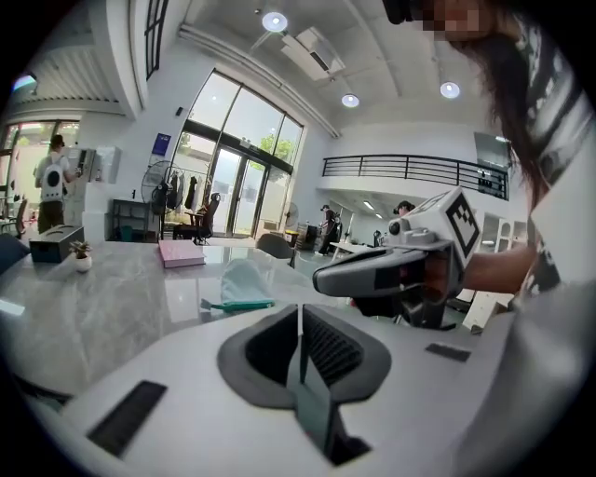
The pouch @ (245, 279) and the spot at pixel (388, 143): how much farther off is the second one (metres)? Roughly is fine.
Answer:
3.03 meters
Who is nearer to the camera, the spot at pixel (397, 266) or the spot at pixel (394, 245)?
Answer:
The spot at pixel (397, 266)
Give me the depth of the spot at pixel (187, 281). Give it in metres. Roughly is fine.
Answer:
0.35 meters
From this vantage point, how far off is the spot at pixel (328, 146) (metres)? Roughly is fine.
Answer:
4.96 meters
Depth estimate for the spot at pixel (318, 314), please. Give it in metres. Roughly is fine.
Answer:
0.09 meters
